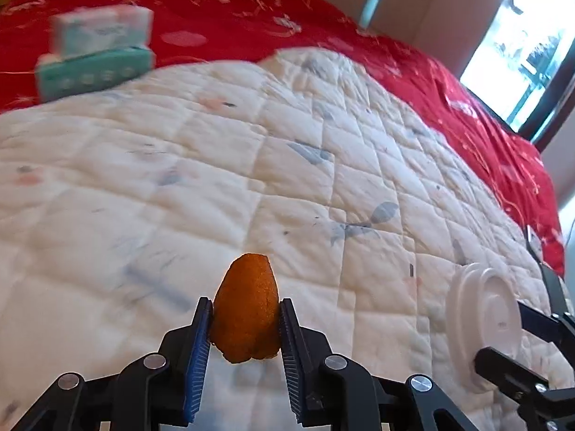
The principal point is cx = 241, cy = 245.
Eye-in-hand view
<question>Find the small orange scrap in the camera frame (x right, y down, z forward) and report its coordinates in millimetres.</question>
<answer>(0, 27, 106)</answer>
